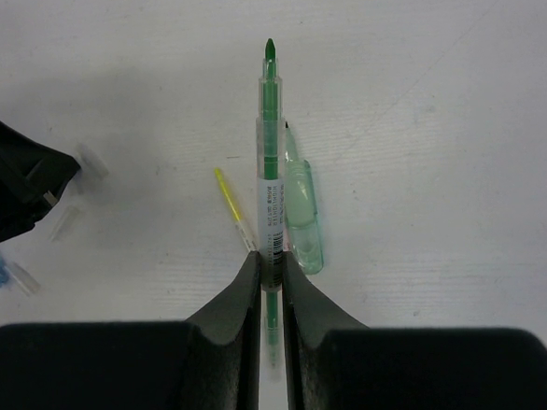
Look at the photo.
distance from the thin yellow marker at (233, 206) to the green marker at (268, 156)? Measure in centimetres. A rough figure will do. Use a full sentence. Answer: Measured in 3D, the distance from the thin yellow marker at (233, 206) to the green marker at (268, 156) is 15 centimetres.
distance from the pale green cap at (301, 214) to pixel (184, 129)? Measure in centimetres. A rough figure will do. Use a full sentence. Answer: Measured in 3D, the distance from the pale green cap at (301, 214) to pixel (184, 129) is 12 centimetres.
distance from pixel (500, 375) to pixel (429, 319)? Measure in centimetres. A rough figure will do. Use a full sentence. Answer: Measured in 3D, the distance from pixel (500, 375) to pixel (429, 319) is 27 centimetres.
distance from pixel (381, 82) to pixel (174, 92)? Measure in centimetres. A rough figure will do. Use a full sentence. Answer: Measured in 3D, the distance from pixel (381, 82) to pixel (174, 92) is 16 centimetres.
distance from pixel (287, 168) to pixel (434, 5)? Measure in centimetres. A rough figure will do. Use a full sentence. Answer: Measured in 3D, the distance from pixel (287, 168) to pixel (434, 5) is 16 centimetres.
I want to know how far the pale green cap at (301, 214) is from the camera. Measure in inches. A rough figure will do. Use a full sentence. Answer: The distance from the camera to the pale green cap at (301, 214) is 11 inches.
